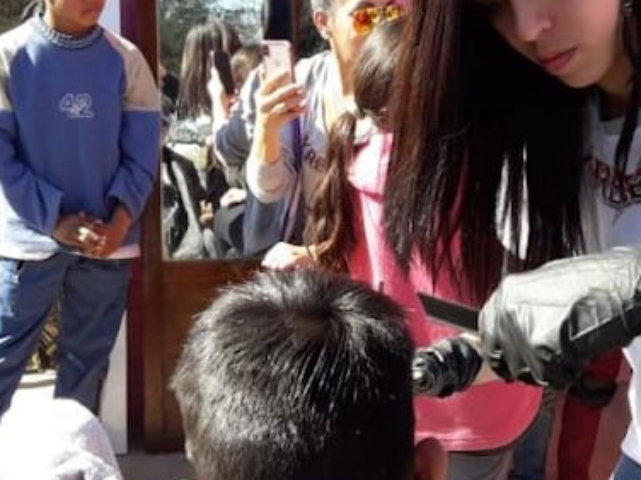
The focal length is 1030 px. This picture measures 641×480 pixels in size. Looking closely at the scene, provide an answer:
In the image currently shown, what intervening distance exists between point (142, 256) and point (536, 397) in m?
1.70

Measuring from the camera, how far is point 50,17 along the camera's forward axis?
3.06 meters

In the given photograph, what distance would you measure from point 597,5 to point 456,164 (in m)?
0.33

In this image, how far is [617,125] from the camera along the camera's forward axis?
4.57 feet

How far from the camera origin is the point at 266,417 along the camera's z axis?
1.12 metres

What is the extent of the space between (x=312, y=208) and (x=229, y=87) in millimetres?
1217

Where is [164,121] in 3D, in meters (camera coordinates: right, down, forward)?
(-0.52, -0.40, 3.47)

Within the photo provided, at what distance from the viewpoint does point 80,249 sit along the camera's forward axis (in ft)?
10.3

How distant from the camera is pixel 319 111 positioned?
2.74 meters

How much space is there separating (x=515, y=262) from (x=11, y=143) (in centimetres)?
196

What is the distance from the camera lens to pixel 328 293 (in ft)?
4.08

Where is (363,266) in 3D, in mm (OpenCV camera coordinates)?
(100, 59, 2342)

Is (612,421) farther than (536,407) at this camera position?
Yes

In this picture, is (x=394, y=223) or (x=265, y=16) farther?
(x=265, y=16)

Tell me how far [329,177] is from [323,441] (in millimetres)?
1254

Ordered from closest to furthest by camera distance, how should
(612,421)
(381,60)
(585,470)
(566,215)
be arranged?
1. (566,215)
2. (381,60)
3. (585,470)
4. (612,421)

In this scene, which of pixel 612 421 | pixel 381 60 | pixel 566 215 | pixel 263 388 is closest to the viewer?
pixel 263 388

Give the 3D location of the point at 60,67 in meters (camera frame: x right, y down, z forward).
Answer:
(-0.77, -0.52, 3.07)

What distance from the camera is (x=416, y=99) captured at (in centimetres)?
143

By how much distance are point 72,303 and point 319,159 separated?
3.63 ft

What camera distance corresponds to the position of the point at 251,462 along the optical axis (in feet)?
3.66

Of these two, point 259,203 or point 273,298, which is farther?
point 259,203

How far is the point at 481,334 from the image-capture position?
3.39ft
